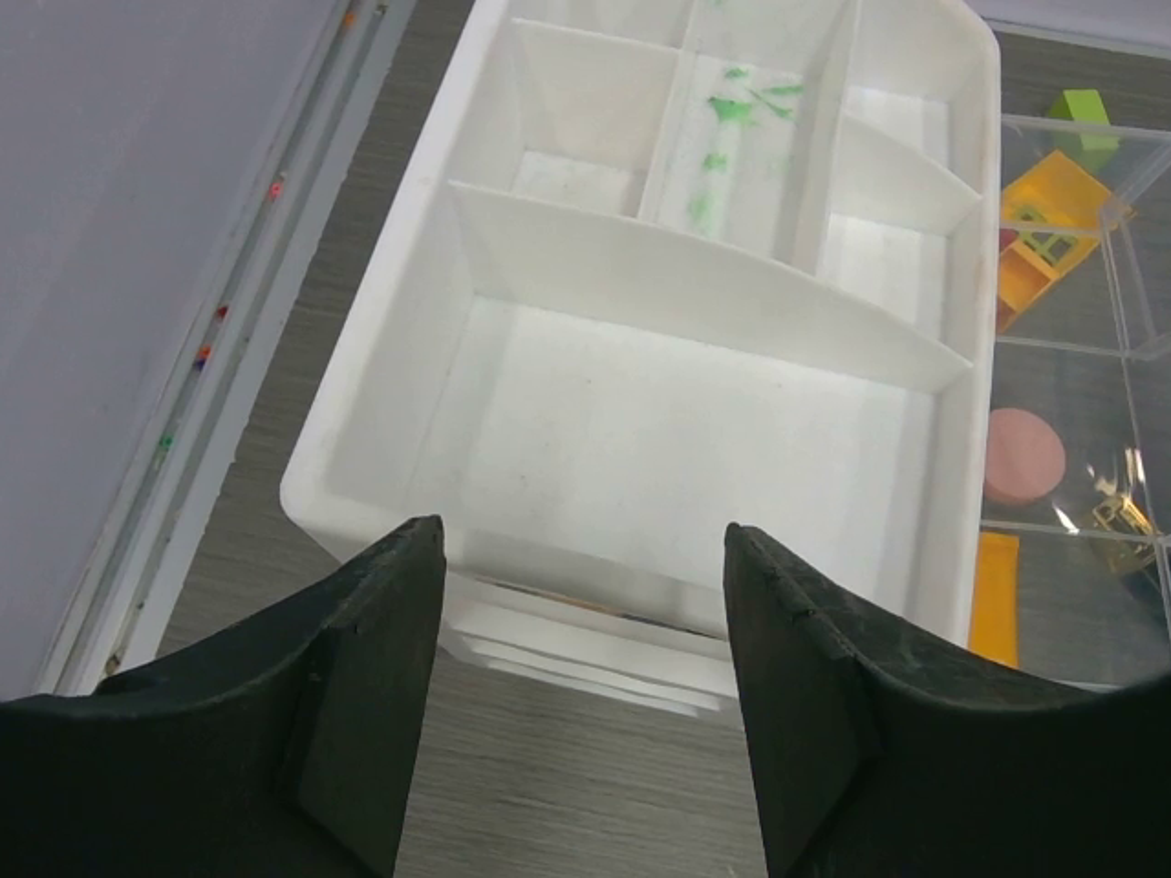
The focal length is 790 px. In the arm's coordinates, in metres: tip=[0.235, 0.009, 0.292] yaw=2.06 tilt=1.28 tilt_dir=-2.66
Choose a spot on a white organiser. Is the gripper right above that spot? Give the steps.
White organiser: pixel (666, 346)
Where the gripper would land: (579, 569)
Error right in the image ≈ 0.027 m
Error up in the image ≈ 0.085 m
Image right, in the arm's axes = (cos(yaw), sin(yaw)) = (cos(2.06), sin(2.06)) = (-0.470, 0.883)
Image up, in the arm's axes = (-sin(yaw), cos(yaw)) = (-0.883, -0.470)
Move = error right · image right + error up · image up = 0.027 · (-0.470, 0.883) + 0.085 · (-0.883, -0.470) = (-0.088, -0.016) m
New position = tip + move = (0.235, 0.009) + (-0.088, -0.016) = (0.147, -0.007) m
Distance to move = √((-0.088)² + (-0.016)²) = 0.089 m
Lined up (within 0.02 m)? 0.089 ≥ 0.02, so no
